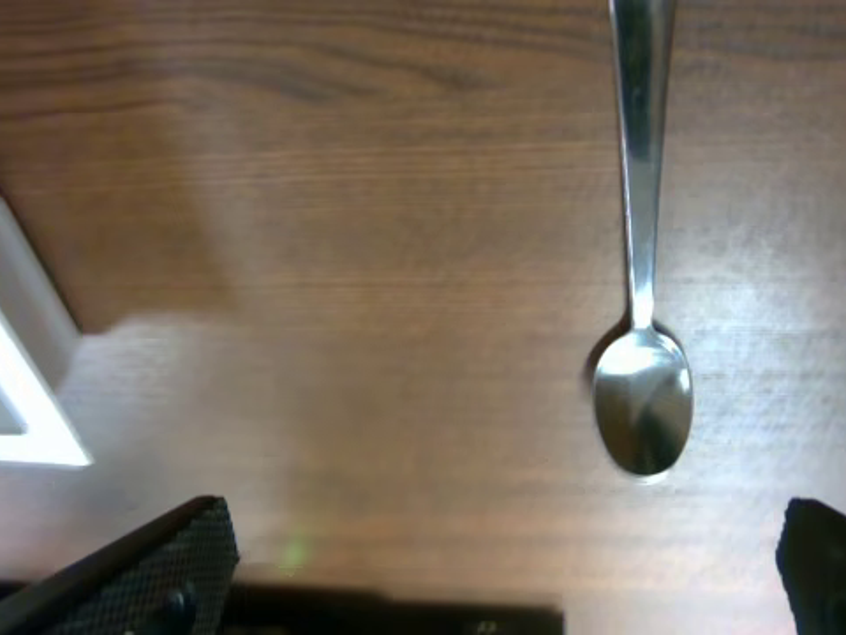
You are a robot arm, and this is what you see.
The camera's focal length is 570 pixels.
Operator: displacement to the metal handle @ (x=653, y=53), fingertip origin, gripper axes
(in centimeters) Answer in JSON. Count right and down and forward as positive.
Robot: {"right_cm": 4.6, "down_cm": -7.2, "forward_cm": 12.0}
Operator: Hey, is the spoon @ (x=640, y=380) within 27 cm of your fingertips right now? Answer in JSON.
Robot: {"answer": true}
